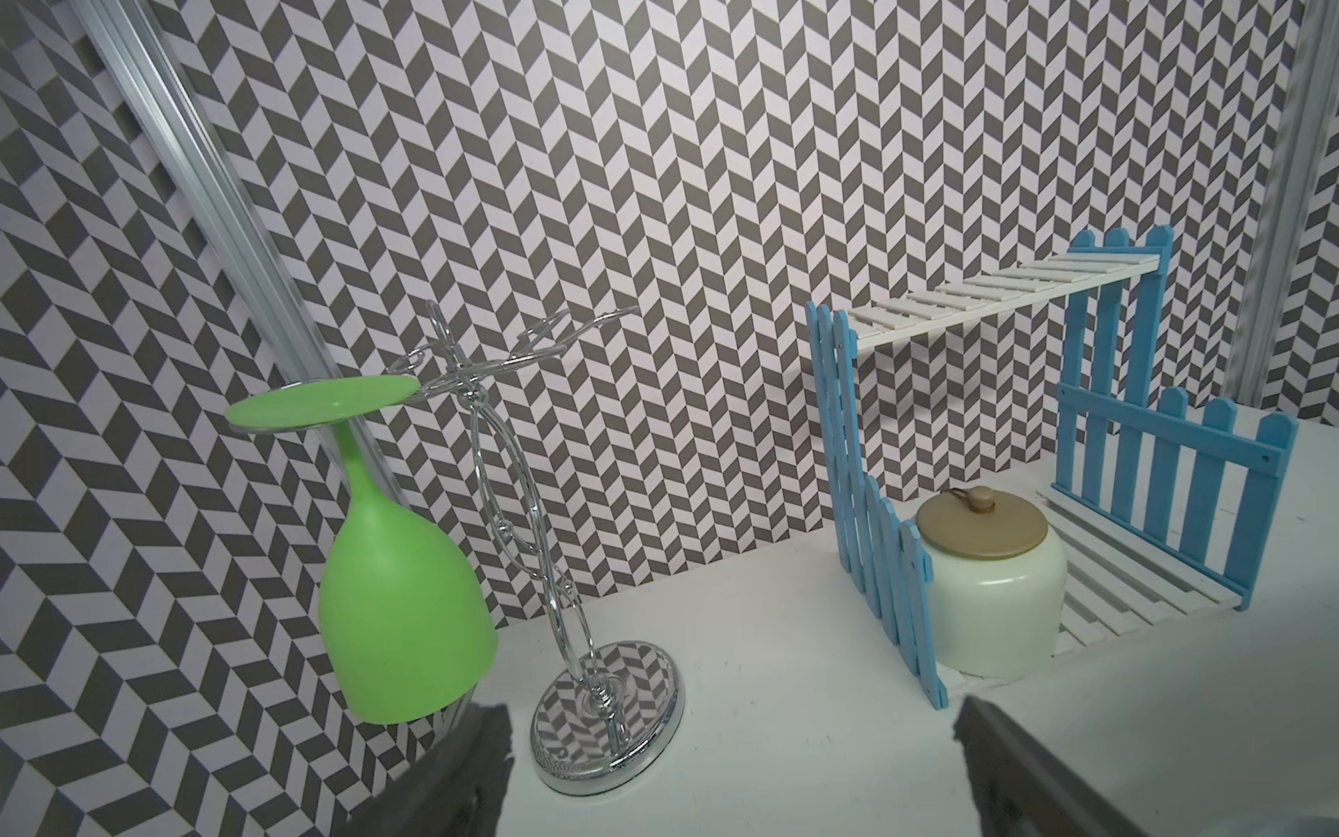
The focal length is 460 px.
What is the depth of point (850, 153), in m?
0.516
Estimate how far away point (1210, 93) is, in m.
0.562
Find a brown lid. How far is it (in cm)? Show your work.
Pixel: (978, 521)
Opposite edges: (972, 557), (991, 490)
Size in pixels = √((991 - 972)² + (557 - 490)²) = 70 px
Physical size ≈ 5.8 cm
Depth = focal length · physical size / size in pixels = 460 · 5.8 / 70 = 38.1 cm
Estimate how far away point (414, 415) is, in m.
0.535
